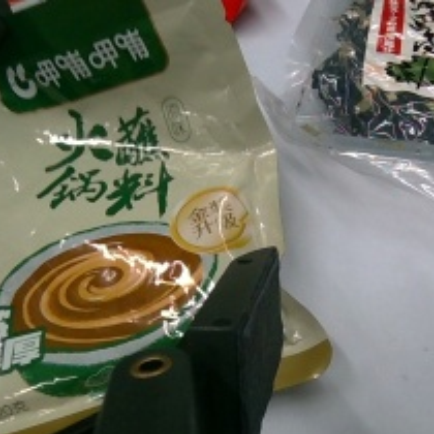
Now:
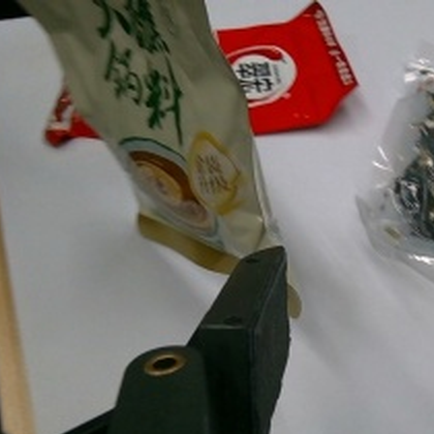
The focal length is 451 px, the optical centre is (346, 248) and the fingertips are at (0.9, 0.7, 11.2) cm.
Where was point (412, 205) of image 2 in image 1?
[333, 100]
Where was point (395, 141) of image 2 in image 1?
[312, 35]
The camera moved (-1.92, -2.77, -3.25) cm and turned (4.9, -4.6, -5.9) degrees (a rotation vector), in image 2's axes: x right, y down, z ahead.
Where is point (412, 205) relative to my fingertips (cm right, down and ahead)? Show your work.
Match in image 1: (333, 100)
Lens distortion: small
Corrected for the turn = (333, 100) rotated by (-4.9, 4.6, 5.9) degrees = (382, 143)
Disparity in y = 143 - 205 = -62 px
Pixels from centre = 143 - 248 = -105 px
Depth = (focal length × move down - pixels from centre × move ahead) / disparity = (451 × (-2.77) - (-105) × (-3.25)) / (-62) = (-1249.27 - 341.25) / (-62) = -1590.52 / (-62) = 25.7 cm
Right of the camera = (x - centre x) × depth / focal length = (412 - 346) × 25.7 / 451 = 3.8 cm
Down from the camera = (y - centre y) × depth / focal length = (205 - 248) × 25.7 / 451 = -2.5 cm
From the fingertips = (right, down, depth) - fingertips = (3.8, -2.5, 25.7) - (0.9, 0.7, 11.2) = (2.9, -3.2, 14.5) cm
If I closed now, would that point be between the fingertips? no
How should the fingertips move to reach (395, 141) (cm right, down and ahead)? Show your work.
Match in image 1: (312, 35)
Lens distortion: small
Corrected for the turn = (312, 35) rotated by (-4.9, 4.6, 5.9) degrees = (368, 80)
Disparity in y = 80 - 141 = -61 px
Pixels from centre = 80 - 248 = -168 px
Depth = (focal length × move down - pixels from centre × move ahead) / disparity = (451 × (-2.77) - (-168) × (-3.25)) / (-61) = (-1249.27 - 546) / (-61) = -1795.27 / (-61) = 29.4 cm
Right of the camera = (x - centre x) × depth / focal length = (395 - 346) × 29.4 / 451 = 3.2 cm
Down from the camera = (y - centre y) × depth / focal length = (141 - 248) × 29.4 / 451 = -7.0 cm
From the fingertips = (right, down, depth) - fingertips = (3.2, -7.0, 29.4) - (0.9, 0.7, 11.2) = (2.3, -7.7, 18.2) cm
If I closed now, would that point be between the fingertips? no
